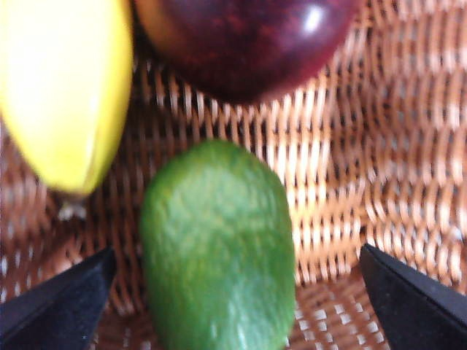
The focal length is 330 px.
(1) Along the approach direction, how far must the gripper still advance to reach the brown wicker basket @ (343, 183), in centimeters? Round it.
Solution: 4 cm
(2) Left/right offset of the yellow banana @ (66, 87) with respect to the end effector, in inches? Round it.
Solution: 2 in to the left
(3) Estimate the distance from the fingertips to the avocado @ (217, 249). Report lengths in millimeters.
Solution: 25 mm
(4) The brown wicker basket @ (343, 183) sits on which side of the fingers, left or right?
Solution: Right
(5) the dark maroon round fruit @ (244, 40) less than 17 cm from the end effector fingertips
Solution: Yes
